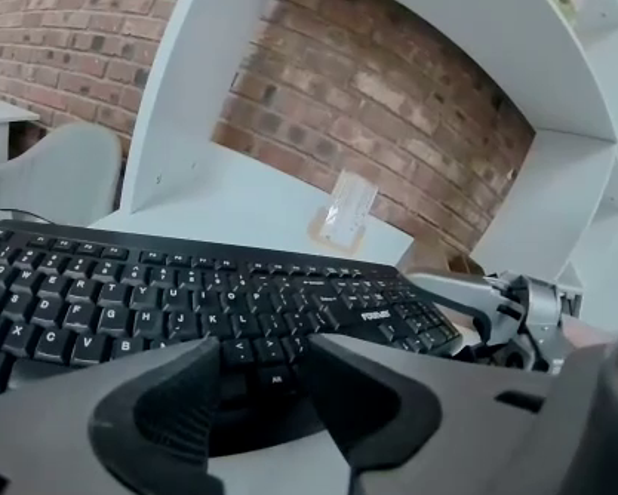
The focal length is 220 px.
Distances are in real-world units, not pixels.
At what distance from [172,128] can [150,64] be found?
0.35m

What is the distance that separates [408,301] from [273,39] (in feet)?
1.73

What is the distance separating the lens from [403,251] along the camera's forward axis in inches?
21.00

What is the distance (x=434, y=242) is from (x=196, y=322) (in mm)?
482

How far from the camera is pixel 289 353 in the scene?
137 millimetres

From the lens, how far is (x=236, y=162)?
1.312 ft

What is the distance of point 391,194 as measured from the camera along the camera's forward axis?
553 mm

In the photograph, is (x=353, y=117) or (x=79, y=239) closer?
(x=79, y=239)

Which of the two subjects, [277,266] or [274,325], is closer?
[274,325]

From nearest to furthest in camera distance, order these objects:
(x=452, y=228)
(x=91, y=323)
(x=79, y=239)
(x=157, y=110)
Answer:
(x=91, y=323)
(x=79, y=239)
(x=157, y=110)
(x=452, y=228)

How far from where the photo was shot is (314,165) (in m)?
0.50

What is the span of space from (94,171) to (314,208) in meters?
0.48

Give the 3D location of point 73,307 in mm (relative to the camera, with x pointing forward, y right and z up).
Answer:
(80, -126, -37)

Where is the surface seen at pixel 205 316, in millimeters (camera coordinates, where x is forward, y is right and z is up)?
(125, -62, -44)

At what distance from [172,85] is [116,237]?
0.17m

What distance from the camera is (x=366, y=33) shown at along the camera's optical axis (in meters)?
0.37

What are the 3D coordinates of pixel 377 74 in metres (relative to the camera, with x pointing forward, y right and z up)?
(0.416, 0.166, 0.371)

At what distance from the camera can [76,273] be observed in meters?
0.09

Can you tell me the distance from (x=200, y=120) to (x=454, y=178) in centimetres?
61.5

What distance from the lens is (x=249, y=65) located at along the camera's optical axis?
1.233ft

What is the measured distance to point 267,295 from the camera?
163 millimetres

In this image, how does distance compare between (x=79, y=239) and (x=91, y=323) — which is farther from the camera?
(x=79, y=239)

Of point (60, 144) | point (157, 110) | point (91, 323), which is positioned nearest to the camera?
point (91, 323)
